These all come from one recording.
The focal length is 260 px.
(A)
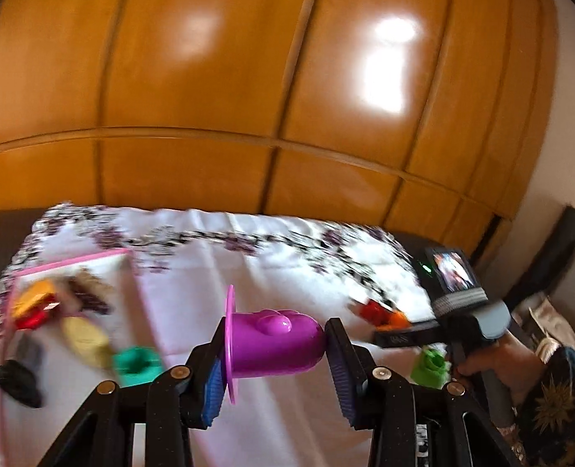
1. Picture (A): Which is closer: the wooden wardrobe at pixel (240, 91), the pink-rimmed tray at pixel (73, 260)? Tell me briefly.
Should be the pink-rimmed tray.
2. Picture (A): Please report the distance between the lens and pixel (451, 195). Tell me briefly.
The depth is 77.5 cm.
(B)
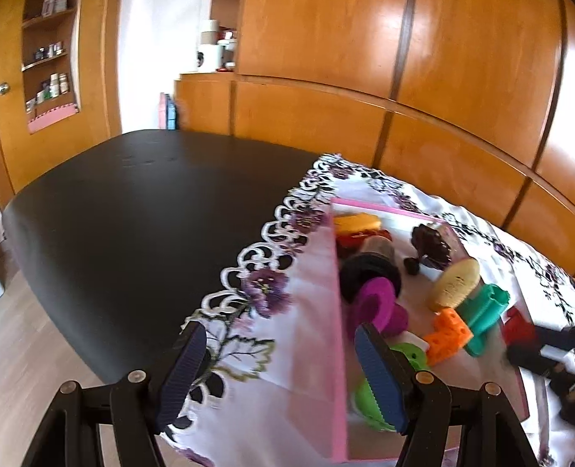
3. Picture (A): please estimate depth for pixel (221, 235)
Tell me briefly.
It's 43.1 cm away.
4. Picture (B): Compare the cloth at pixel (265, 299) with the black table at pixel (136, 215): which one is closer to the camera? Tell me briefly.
The cloth is in front.
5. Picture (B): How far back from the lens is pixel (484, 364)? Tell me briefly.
Its depth is about 17.1 cm.
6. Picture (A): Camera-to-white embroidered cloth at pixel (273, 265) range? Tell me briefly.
Depth: 40.0 cm.
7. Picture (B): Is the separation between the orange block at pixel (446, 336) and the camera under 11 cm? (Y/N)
N
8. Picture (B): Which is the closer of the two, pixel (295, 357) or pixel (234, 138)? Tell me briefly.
Should be pixel (295, 357).
